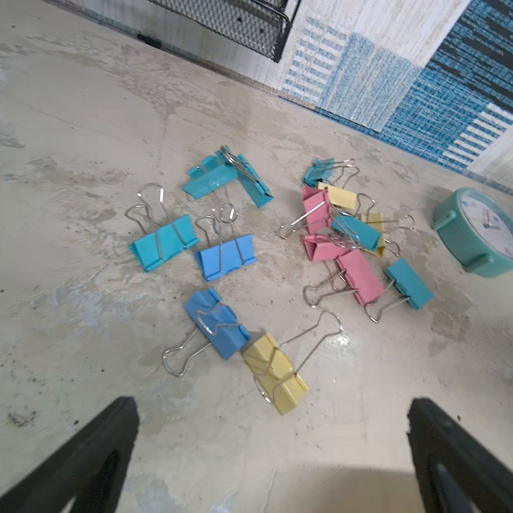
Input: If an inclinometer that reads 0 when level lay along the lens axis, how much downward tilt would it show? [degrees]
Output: About 53°
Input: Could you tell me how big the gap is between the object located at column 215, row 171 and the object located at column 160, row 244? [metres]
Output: About 0.026 meters
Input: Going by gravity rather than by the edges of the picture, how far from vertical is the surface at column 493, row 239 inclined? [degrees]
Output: About 85°
